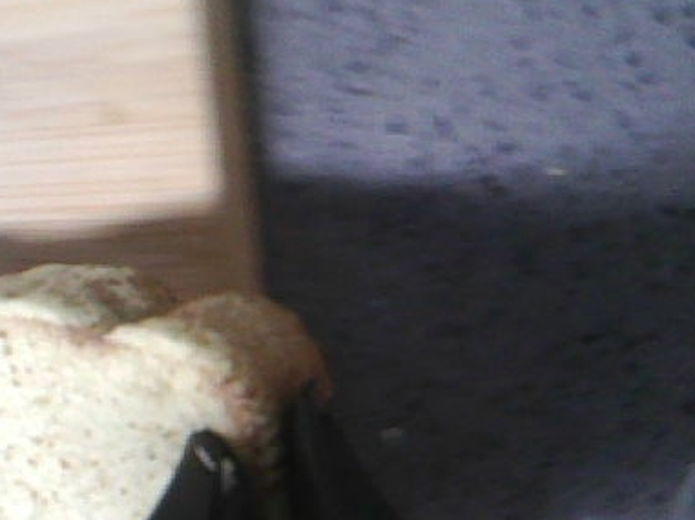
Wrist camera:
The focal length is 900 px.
(1) Estimate how far point (389, 263) lies from point (535, 249) in the physical scene.
Solution: 2.9 cm
(2) Give me the depth of point (389, 263).
Solution: 18.6 cm
(3) What's the depth to point (79, 227)?
Solution: 19.0 cm
(4) Point (10, 433) or point (535, 249): which one is nearer the camera?
Solution: point (10, 433)
